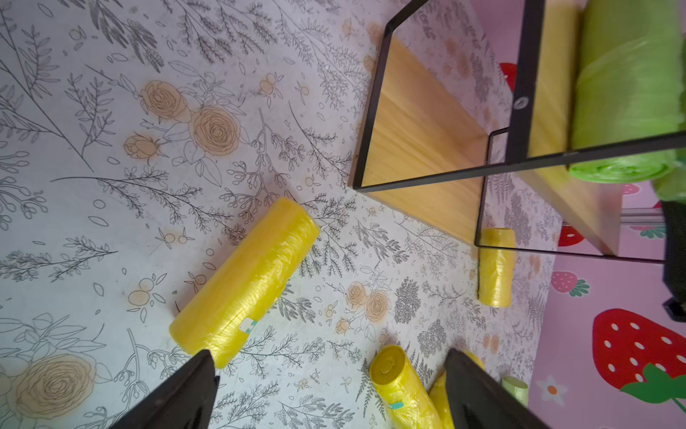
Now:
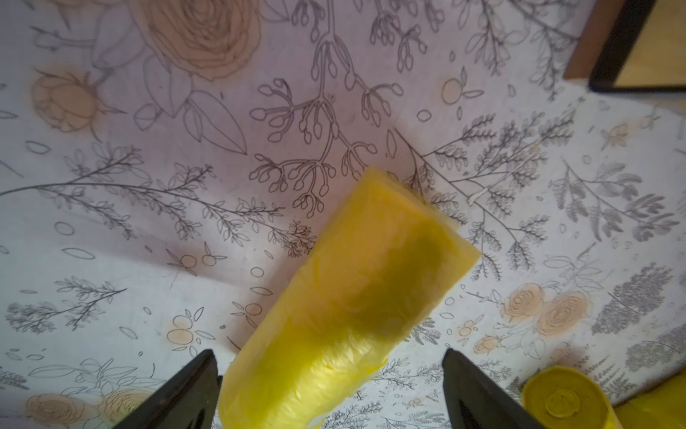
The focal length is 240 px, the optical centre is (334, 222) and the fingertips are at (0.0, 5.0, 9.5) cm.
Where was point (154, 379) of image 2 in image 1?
[95, 343]
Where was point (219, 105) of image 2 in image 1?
[214, 165]
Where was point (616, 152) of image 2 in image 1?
[374, 218]
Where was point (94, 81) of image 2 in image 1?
[160, 143]
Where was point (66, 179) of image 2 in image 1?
[119, 178]
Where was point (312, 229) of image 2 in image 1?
[246, 230]
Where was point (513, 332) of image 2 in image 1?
[355, 317]
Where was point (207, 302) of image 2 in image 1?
[170, 269]
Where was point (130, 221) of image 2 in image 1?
[144, 207]
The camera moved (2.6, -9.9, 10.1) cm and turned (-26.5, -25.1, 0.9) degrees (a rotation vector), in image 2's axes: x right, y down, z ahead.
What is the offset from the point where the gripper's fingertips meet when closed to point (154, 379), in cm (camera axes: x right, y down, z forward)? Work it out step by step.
In image 1: (95, 343)
Lens distortion: small
Corrected for the turn = (95, 343) rotated by (26.5, 25.1, -0.9) degrees = (260, 211)
Disparity in y = 211 - 379 = -168 px
Pixels from centre = 211 - 222 = -11 px
Depth = (focal length * move down - pixels from centre * move ahead) / disparity = (240 * (-9.9) - (-11) * 10.1) / (-168) = (-2376 - (-111.1)) / (-168) = -2264.9 / (-168) = 13.5 cm
Right of the camera: about -10.2 cm
Down from the camera: about 8.3 cm
From the fingertips = (right, down, depth) - fingertips = (-10.2, 8.3, 13.5) - (0.0, 5.0, 9.5) = (-10.2, 3.3, 4.0) cm
If I closed now, would that point be between the fingertips? no
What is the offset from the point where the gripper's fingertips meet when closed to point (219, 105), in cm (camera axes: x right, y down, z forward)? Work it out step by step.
In image 1: (214, 165)
Lens distortion: small
Corrected for the turn = (214, 165) rotated by (26.5, 25.1, -0.9) degrees = (314, 40)
Disparity in x = 314 - 219 = 95 px
Pixels from centre = 314 - 334 = -20 px
Depth = (focal length * move right - pixels from centre * move ahead) / disparity = (240 * 2.6 - (-20) * 10.1) / 95 = (624 - (-202)) / 95 = 826 / 95 = 8.7 cm
Right of the camera: about -4.2 cm
Down from the camera: about -4.0 cm
From the fingertips = (right, down, depth) - fingertips = (-4.2, -4.0, 8.7) - (0.0, 5.0, 9.5) = (-4.2, -9.0, -0.8) cm
If I closed now, would that point be between the fingertips? no
